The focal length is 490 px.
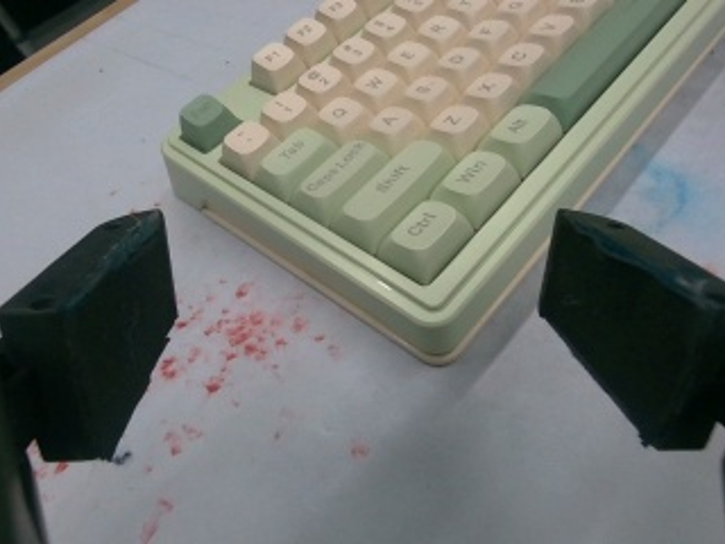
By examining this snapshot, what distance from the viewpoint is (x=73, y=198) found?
0.778ft

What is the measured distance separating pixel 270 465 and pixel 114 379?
2.70 inches

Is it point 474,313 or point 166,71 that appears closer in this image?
point 474,313

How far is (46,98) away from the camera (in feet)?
1.038

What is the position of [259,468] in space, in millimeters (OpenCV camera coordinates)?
(-29, 54, 134)

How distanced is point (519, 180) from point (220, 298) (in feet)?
0.353

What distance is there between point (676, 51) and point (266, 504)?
7.58 inches

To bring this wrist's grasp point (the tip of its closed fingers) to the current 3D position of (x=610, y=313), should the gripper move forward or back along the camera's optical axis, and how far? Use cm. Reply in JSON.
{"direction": "back", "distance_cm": 2.1}

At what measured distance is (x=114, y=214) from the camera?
0.726 ft

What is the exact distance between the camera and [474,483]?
12.1cm

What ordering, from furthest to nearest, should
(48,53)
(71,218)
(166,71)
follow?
(48,53), (166,71), (71,218)

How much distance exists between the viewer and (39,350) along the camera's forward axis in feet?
0.217

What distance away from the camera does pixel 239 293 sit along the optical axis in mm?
175

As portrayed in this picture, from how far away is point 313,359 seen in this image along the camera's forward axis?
0.151 m

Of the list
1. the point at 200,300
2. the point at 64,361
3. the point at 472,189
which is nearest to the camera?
the point at 64,361

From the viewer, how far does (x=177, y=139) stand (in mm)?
191

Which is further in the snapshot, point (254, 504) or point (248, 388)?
point (248, 388)

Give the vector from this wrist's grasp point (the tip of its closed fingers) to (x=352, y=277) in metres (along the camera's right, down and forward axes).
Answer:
(-0.001, 0.006, 0.033)

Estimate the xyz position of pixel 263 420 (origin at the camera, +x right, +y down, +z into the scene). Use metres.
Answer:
(-0.029, 0.044, 0.143)

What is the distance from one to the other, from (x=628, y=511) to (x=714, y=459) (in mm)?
23

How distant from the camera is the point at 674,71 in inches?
6.81

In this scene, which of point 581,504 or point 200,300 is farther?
point 200,300

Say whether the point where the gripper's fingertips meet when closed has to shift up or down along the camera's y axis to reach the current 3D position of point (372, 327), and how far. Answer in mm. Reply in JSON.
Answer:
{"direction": "down", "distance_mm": 22}

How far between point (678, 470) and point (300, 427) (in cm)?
9.2

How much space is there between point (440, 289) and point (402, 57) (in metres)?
0.100

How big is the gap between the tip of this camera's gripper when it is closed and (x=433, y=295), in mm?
32

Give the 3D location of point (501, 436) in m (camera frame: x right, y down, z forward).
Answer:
(0.035, 0.042, 0.126)
